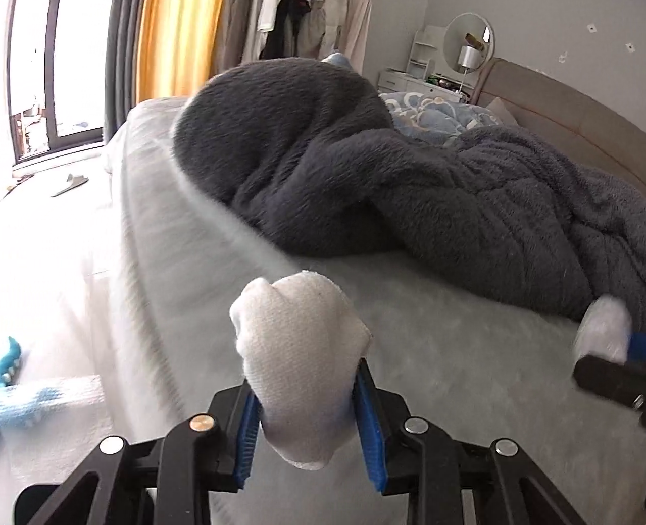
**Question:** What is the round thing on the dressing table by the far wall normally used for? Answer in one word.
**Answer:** Grooming

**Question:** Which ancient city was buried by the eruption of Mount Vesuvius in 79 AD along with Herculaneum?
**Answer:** Pompeii

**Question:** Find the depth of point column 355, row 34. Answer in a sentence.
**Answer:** Judging by eye, point column 355, row 34 is 62.4 inches from the camera.

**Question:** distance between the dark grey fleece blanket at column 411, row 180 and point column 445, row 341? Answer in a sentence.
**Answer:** A straight line from the dark grey fleece blanket at column 411, row 180 to point column 445, row 341 would be 5.2 inches long.

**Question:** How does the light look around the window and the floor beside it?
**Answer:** Very bright and overexposed

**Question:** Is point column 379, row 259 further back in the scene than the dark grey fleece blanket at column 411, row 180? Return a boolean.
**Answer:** true

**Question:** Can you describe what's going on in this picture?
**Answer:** A black gripper with blue pads holds a white sock-like cloth item over a bed with a grey cover and a rumpled dark grey blanket.

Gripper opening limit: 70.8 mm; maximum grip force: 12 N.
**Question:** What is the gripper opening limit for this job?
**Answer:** The gripper opening limit is 70.8 mm.

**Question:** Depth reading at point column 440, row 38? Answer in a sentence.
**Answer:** Relative to the camera, point column 440, row 38 sits at a depth of 74.4 inches.

